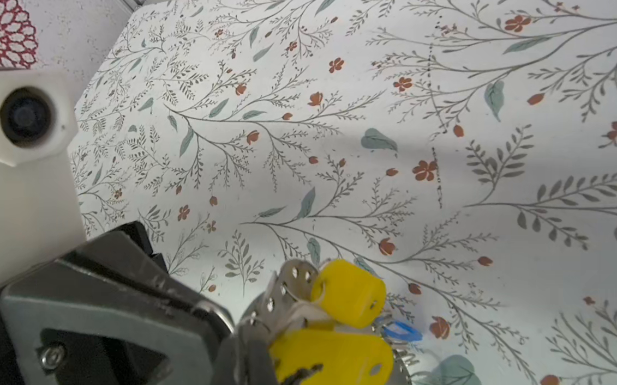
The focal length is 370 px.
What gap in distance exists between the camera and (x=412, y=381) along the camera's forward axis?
242mm

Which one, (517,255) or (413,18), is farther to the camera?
(413,18)

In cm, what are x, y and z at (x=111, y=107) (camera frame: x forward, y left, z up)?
(53.8, 32.0, 13.0)

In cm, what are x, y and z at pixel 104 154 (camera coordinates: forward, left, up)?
(48.8, 29.7, 5.2)

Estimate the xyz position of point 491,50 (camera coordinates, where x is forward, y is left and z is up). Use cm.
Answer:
(30.6, -14.0, 10.6)

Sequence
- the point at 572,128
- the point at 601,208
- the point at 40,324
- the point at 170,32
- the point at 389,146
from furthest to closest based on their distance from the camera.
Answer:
1. the point at 170,32
2. the point at 389,146
3. the point at 572,128
4. the point at 601,208
5. the point at 40,324

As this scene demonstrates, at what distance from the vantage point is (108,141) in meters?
0.499

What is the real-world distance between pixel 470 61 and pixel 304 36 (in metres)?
0.176

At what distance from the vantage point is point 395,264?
0.892 feet

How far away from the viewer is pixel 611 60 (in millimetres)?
268

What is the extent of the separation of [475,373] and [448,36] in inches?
9.43

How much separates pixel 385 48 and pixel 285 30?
0.443ft

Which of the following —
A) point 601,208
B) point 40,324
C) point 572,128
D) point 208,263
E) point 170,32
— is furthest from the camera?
point 170,32

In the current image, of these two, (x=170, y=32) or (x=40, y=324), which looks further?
(x=170, y=32)

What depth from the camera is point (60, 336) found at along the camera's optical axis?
0.114 m

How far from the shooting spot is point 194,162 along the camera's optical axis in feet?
1.315

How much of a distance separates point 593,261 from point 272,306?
0.199 metres

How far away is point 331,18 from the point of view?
1.303ft

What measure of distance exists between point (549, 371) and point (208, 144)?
32.6 centimetres

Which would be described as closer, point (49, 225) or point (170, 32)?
point (49, 225)

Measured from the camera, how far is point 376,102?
0.330 meters

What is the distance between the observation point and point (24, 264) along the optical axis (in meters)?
0.135

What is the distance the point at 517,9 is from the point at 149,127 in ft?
1.369
